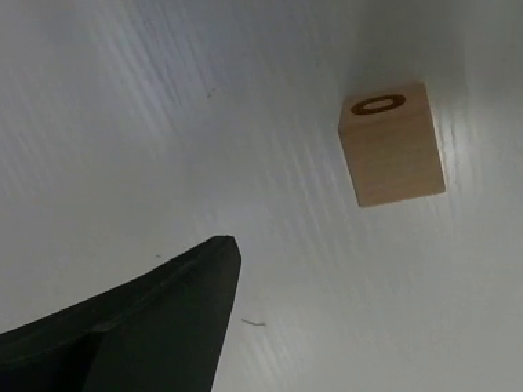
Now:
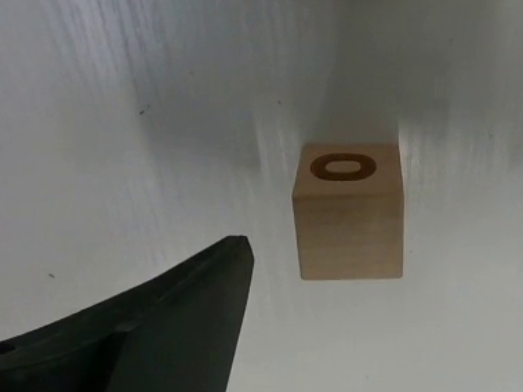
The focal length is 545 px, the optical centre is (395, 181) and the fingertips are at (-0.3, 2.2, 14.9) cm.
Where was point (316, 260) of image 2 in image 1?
[369, 187]
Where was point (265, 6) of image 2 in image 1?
out of view
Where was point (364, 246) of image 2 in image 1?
[407, 166]
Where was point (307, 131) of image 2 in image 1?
[344, 83]
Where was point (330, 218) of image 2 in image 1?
[373, 146]
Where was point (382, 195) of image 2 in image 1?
[413, 116]
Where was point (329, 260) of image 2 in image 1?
[380, 185]
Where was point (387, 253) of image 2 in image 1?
[428, 169]
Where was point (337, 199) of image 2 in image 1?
[375, 126]
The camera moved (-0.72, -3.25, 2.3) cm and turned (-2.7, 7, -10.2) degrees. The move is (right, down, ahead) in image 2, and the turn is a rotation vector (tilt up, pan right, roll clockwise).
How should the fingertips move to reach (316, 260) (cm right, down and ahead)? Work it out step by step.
Same point in image 1: (369, 187)
Lens distortion: small
Corrected for the turn = (369, 187) rotated by (2.7, -7, 10.2) degrees = (303, 151)
Disparity in y = 151 - 260 = -109 px
Pixels from centre = 151 - 181 = -30 px
Depth = (focal length * move down - pixels from centre * move ahead) / disparity = (545 * (-3.25) - (-30) * 2.3) / (-109) = (-1771.25 - (-69)) / (-109) = -1702.25 / (-109) = 15.6 cm
Right of the camera = (x - centre x) * depth / focal length = (316 - 395) * 15.6 / 545 = -2.3 cm
Down from the camera = (y - centre y) * depth / focal length = (260 - 181) * 15.6 / 545 = 2.3 cm
Offset = (right, down, depth) - fingertips = (-2.3, 2.3, 15.6) - (-0.3, 2.2, 14.9) = (-2.0, 0.1, 0.7) cm
Is that point where the fingertips would close? yes
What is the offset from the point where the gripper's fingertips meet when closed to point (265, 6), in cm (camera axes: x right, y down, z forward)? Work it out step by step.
Same point in image 1: out of view, so can't triangulate
Depth by eye: about 14.6 cm
Right of the camera = (x - centre x) * depth / focal length = (265 - 395) * 14.6 / 545 = -3.5 cm
Down from the camera = (y - centre y) * depth / focal length = (6 - 181) * 14.6 / 545 = -4.7 cm
Offset = (right, down, depth) - fingertips = (-3.5, -4.7, 14.6) - (-0.3, 2.2, 14.9) = (-3.2, -6.9, -0.3) cm
Is that point where the fingertips would close? no
